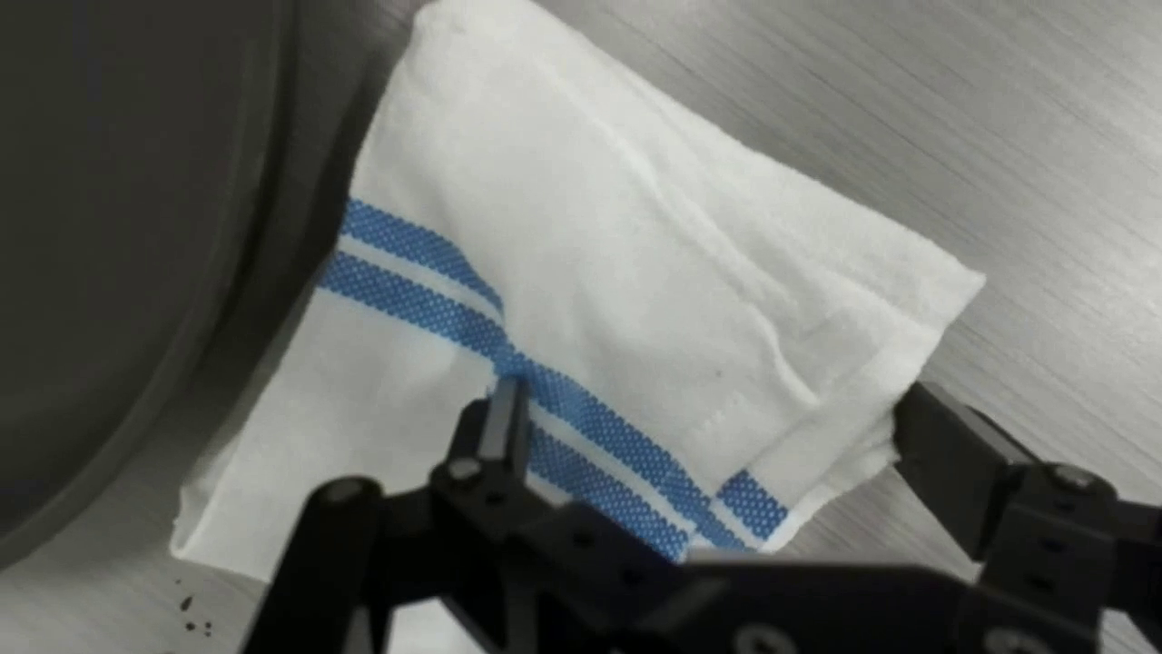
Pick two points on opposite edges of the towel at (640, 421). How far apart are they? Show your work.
Actual size ≈ 13.2 cm
Endpoints: (327, 266), (816, 509)
Size in the image = √((816 - 327)² + (509 - 266)²) = 546 px
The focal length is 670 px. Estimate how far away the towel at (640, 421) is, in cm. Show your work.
Depth = focal length · actual size / size in the image = 670 · 13.2 / 546 = 16.2 cm
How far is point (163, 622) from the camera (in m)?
0.23
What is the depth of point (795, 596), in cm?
8.9
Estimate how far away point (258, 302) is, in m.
0.20
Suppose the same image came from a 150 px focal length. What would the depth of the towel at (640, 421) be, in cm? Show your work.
Depth = focal length · actual size / size in the image = 150 · 13.2 / 546 = 3.6 cm
